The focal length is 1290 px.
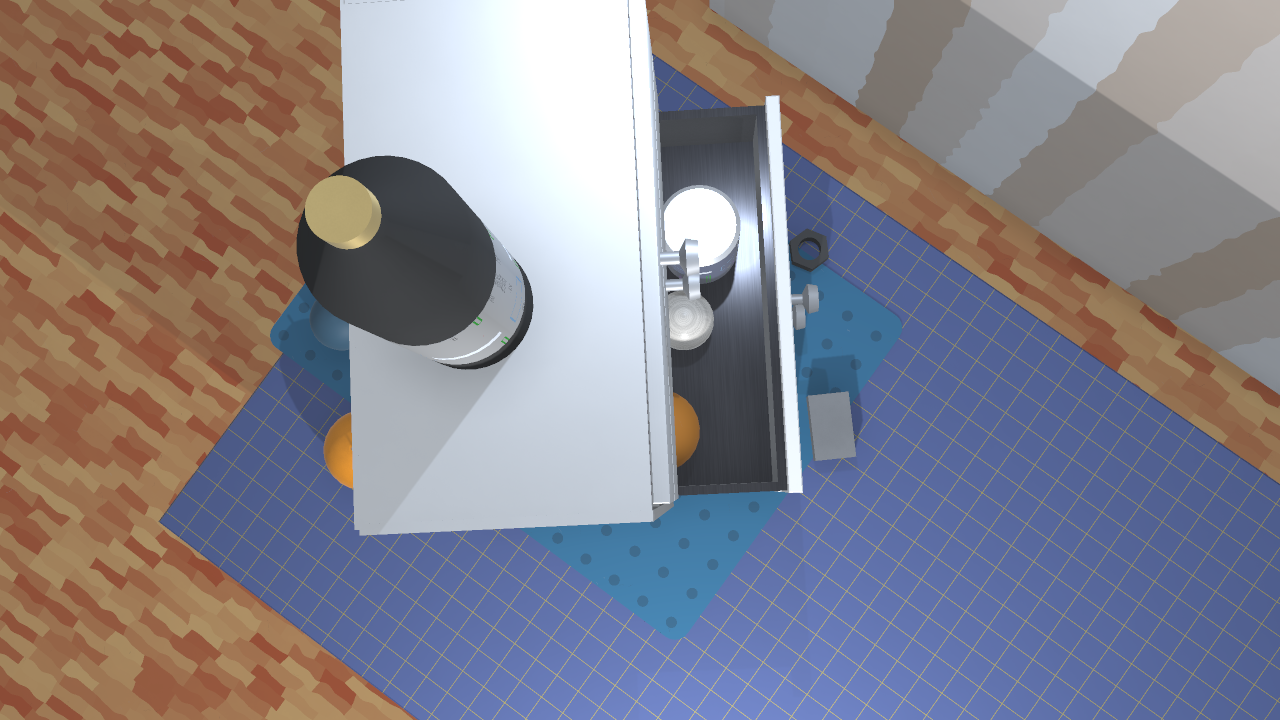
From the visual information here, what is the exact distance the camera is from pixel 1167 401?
2117 millimetres

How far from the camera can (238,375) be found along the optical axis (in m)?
2.20

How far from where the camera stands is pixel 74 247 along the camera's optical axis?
7.345ft

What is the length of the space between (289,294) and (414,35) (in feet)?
4.57

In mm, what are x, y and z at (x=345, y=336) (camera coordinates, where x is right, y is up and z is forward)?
(-309, 25, 1354)

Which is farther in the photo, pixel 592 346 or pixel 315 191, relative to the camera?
pixel 592 346

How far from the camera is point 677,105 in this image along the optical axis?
1.42m

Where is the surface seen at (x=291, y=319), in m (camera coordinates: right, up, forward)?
(-0.382, 0.044, 1.416)

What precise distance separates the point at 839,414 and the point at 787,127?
0.96m

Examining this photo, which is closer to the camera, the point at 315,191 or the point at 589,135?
the point at 315,191

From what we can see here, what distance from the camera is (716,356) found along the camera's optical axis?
1.25 m

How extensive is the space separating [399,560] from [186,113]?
120.2 centimetres

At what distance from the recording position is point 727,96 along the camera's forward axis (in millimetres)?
2203

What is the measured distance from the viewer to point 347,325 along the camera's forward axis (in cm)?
134.9

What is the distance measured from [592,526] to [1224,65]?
2.670ft

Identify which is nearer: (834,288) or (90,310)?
(834,288)

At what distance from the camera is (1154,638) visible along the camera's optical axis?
1.34 m
